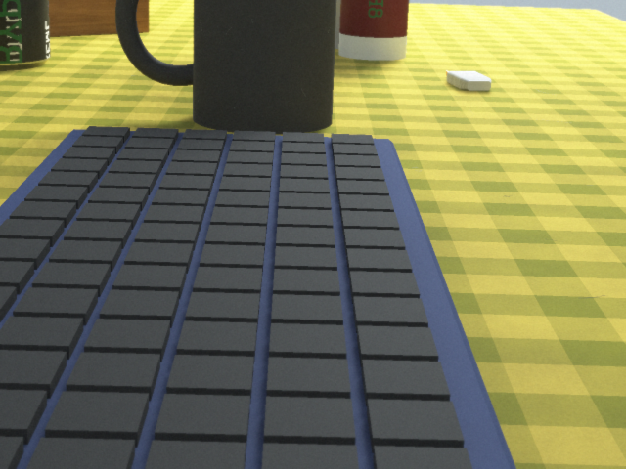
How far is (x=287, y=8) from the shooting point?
0.515 m

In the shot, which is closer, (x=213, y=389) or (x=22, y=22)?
(x=213, y=389)

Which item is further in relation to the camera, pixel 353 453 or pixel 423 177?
pixel 423 177

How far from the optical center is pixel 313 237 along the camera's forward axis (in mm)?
315

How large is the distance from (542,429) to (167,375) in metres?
0.080

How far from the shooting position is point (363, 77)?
0.703 m

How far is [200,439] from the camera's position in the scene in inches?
7.87

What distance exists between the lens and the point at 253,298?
10.50 inches

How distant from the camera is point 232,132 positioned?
532 millimetres

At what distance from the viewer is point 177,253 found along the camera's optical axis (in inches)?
11.71

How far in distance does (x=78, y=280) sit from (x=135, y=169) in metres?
0.114

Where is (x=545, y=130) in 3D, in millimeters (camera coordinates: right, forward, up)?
(114, 562, 51)

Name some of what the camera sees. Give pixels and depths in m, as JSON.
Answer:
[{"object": "keyboard", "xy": [231, 311], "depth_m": 0.258}]

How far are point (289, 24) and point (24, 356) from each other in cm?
31.5

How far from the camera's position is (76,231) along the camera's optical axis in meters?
0.314

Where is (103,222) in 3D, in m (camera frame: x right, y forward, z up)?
(-0.059, 0.323, 0.003)

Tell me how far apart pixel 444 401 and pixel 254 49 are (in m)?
0.328

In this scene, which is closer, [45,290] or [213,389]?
[213,389]
